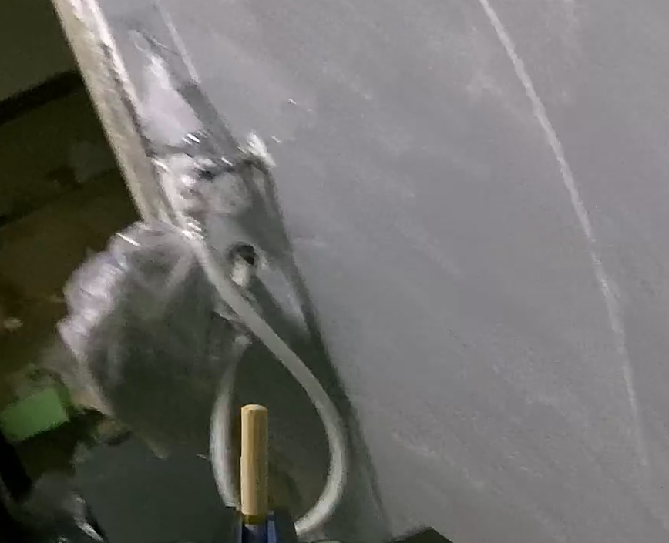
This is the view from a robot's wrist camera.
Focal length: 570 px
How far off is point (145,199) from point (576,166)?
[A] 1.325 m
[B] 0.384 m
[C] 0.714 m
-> C
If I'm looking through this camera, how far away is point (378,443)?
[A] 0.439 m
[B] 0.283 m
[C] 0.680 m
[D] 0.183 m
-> C
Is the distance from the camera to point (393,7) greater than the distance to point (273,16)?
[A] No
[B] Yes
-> A
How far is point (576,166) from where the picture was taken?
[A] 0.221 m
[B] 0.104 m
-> A
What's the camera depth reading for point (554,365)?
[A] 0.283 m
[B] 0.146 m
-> A
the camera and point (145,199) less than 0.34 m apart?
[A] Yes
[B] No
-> B
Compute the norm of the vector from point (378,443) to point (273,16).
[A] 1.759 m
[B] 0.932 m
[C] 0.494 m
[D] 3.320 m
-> C
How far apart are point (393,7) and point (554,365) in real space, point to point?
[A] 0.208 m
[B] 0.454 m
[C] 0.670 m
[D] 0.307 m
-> A
